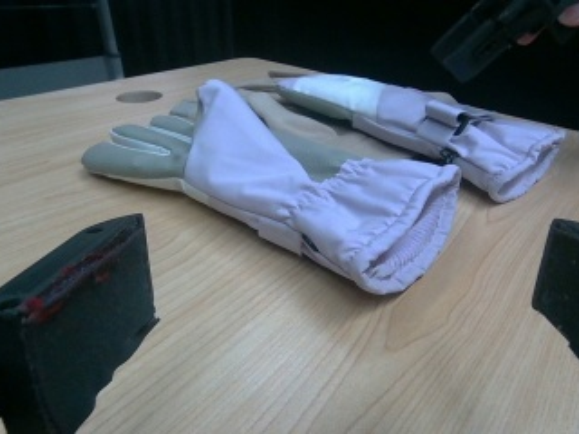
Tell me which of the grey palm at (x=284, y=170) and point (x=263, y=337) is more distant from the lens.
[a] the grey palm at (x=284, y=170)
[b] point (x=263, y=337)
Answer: [a]
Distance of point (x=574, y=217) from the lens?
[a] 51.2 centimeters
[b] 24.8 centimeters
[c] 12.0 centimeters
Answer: [b]
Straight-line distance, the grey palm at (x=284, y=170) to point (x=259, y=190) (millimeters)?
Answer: 20 millimeters
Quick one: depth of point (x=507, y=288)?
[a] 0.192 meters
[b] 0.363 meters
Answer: [a]
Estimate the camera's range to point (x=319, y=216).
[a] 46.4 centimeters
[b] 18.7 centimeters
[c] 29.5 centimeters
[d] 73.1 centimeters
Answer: [b]
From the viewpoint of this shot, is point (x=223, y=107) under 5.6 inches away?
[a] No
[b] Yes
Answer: [a]
